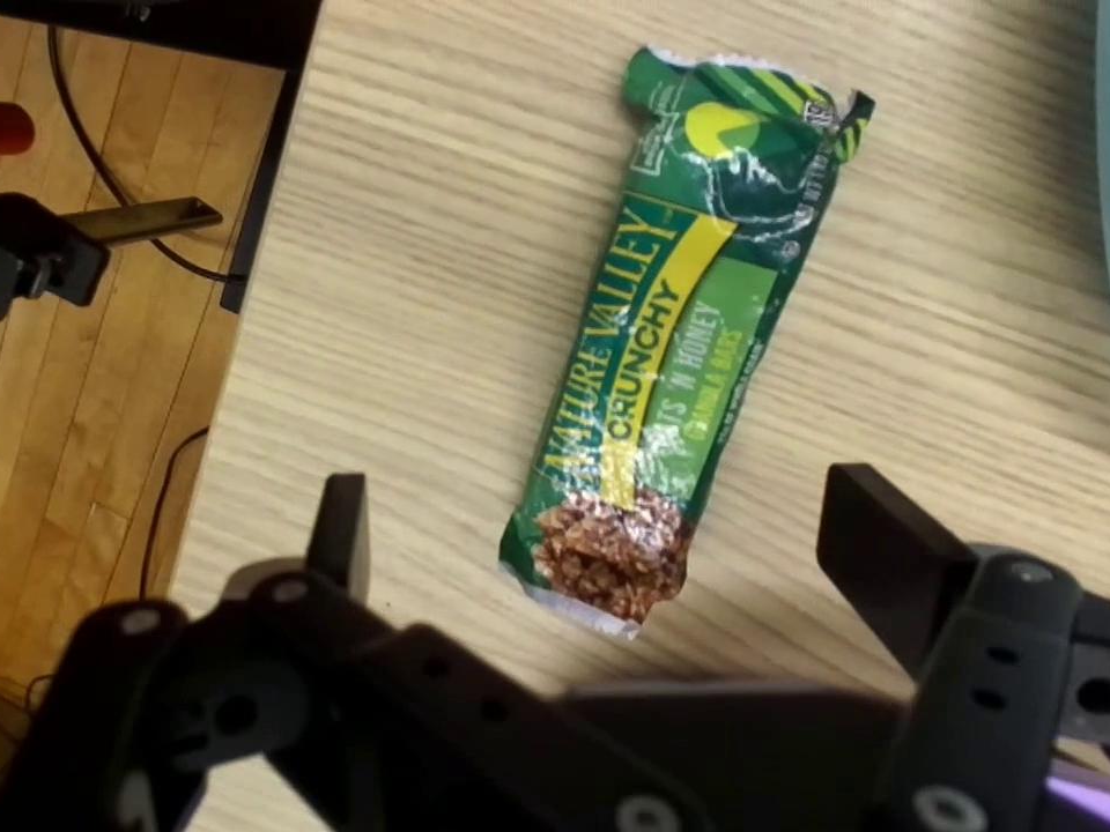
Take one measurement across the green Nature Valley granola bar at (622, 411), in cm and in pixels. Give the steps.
Physical size ≈ 13.1 cm
Edge pixels: (547, 603), (758, 65)
Apparent size = √((758 - 547)² + (603 - 65)²) = 578 px
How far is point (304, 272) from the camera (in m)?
0.21
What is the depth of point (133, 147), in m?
0.96
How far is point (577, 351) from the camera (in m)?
0.19
